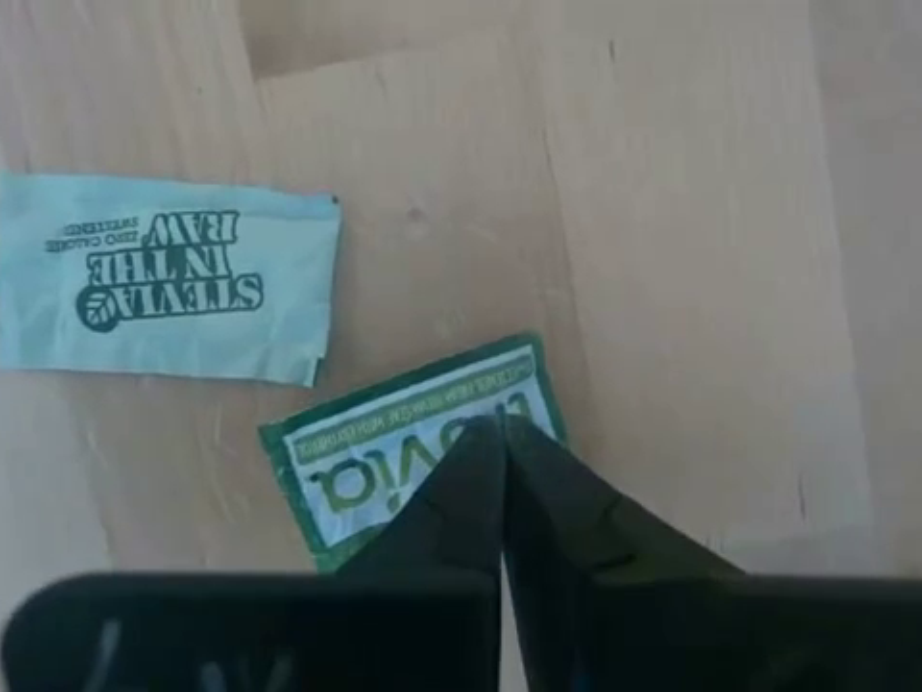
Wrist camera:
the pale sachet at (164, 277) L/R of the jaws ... left
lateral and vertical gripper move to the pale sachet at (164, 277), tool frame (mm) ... left: 58 / up: 29
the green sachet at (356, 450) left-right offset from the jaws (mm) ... left: 25
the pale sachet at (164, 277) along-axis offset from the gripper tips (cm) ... 1
